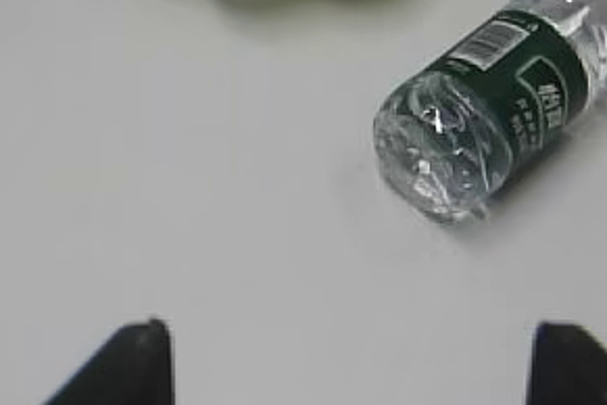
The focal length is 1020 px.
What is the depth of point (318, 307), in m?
0.413
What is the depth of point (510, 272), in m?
0.422
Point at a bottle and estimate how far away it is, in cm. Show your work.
Pixel: (482, 111)
Edge pixels: (484, 25), (573, 119)
Span in pixels = √((573 - 484)² + (119 - 25)²) = 129 px
Physical span ≈ 5.5 cm
Depth = focal length × physical span / span in pixels = 1020 × 5.5 / 129 = 43.5 cm
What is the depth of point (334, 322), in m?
0.408
